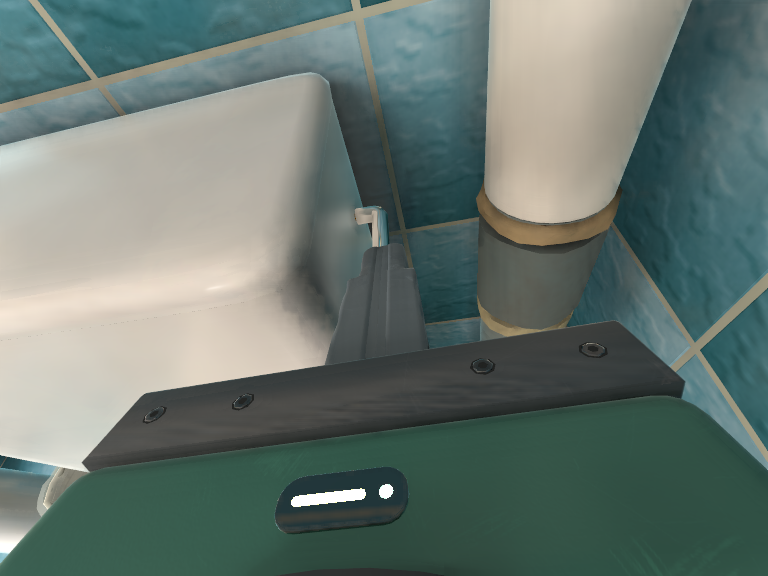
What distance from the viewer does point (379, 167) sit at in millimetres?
317

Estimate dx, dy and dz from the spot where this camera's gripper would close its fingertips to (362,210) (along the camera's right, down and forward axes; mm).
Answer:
(-18, -46, 71)

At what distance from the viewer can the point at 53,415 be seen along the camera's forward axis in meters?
0.227

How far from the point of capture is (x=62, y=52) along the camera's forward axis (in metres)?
0.240

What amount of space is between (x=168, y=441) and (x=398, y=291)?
0.082 meters

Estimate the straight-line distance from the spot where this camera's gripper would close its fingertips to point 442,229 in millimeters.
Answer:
209

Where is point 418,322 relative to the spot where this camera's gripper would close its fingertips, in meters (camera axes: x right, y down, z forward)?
(0.009, 0.023, -0.079)

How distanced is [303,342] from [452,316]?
0.376 m

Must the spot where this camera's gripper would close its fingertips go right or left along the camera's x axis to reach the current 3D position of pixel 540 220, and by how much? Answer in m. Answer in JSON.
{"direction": "right", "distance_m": 0.106}

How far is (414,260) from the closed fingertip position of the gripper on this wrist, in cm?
23.4

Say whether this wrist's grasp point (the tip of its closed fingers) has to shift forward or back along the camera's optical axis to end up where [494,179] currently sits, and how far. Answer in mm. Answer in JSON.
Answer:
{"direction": "forward", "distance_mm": 56}

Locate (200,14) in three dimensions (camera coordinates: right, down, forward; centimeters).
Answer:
(-12.1, -18.0, 22.5)

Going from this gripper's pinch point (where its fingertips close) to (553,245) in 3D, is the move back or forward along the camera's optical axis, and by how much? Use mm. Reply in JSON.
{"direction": "forward", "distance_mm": 66}

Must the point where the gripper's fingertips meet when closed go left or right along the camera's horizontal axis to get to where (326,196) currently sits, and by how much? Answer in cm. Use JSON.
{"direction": "left", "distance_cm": 3.3}

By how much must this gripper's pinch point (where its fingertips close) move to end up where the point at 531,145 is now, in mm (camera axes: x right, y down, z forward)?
(84, -71, 14)

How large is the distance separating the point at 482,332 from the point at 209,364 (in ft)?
1.071

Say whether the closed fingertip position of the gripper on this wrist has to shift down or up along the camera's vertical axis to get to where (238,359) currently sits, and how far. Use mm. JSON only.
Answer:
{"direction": "down", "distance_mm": 48}

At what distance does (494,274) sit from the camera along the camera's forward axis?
303 mm

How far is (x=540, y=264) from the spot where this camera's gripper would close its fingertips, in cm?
14.1

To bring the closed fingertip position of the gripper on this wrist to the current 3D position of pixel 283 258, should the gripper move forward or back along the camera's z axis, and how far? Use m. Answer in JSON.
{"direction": "back", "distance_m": 0.055}
